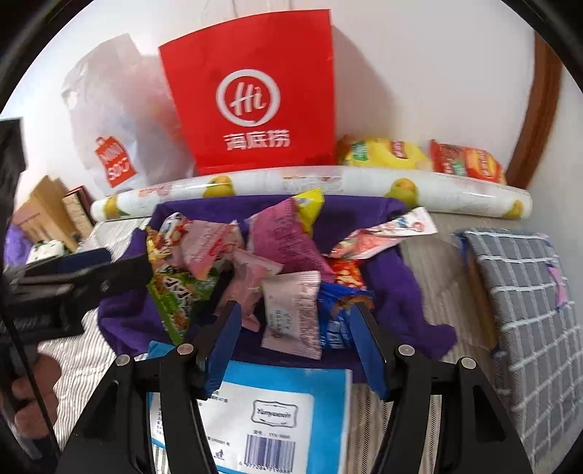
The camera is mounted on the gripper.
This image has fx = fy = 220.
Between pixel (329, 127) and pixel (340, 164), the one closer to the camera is pixel (329, 127).
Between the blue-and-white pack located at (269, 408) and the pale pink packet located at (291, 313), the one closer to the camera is the blue-and-white pack.
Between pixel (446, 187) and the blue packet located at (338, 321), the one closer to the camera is the blue packet located at (338, 321).
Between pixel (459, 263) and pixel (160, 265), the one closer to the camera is pixel (160, 265).
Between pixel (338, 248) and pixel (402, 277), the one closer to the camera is pixel (402, 277).
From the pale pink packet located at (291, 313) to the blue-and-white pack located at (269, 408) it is 81 millimetres.
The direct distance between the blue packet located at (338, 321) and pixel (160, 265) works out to 176 millimetres.
